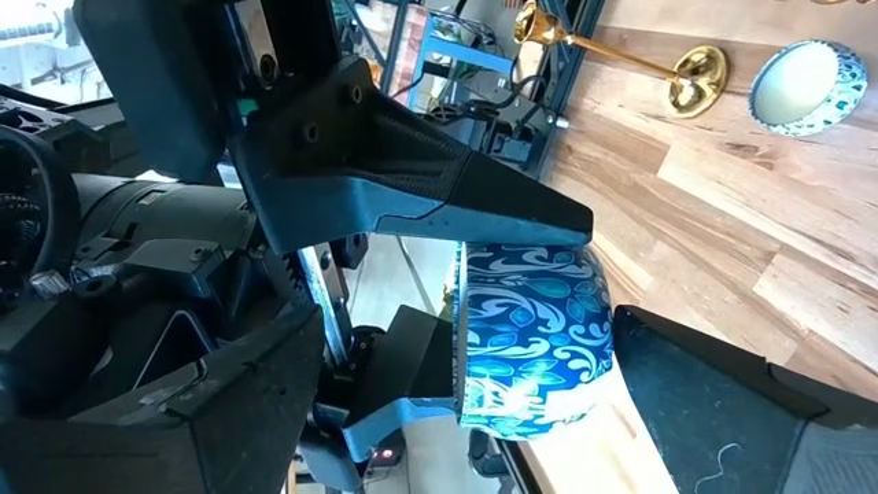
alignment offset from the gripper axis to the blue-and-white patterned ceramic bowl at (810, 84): right 24.1 cm, up 6.0 cm
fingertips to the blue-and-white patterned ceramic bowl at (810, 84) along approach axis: 22.5 cm
